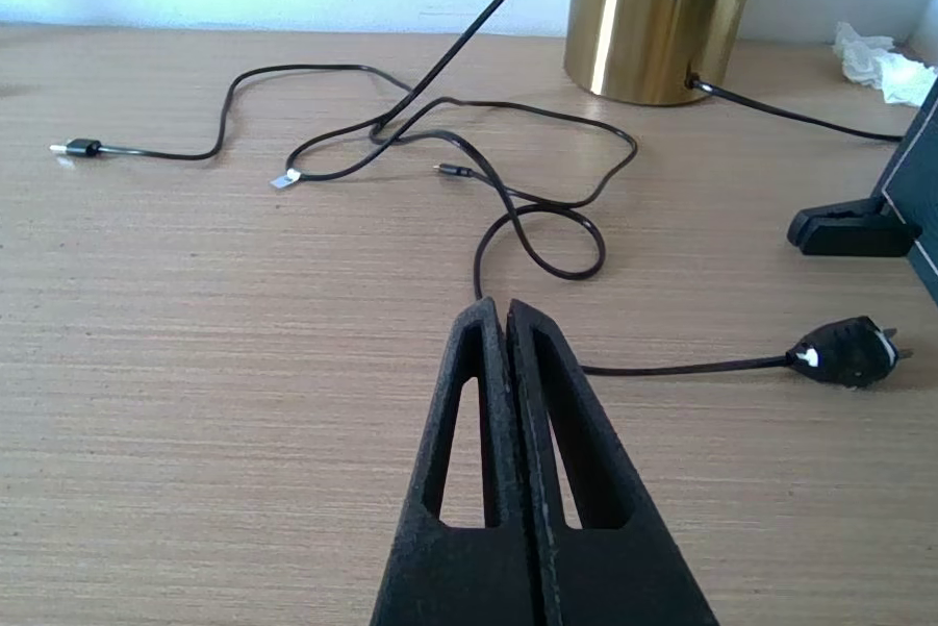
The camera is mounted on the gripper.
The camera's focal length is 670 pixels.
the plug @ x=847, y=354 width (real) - 0.031 meters
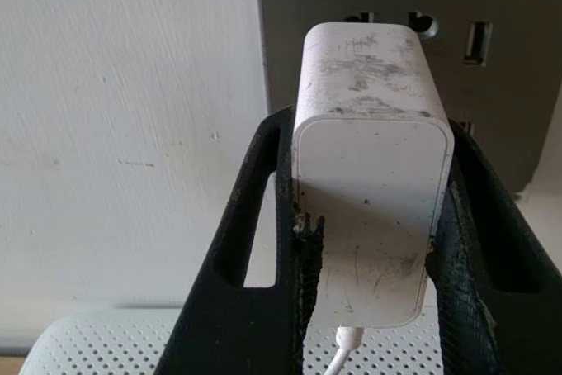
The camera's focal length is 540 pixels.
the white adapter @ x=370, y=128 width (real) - 0.029 meters
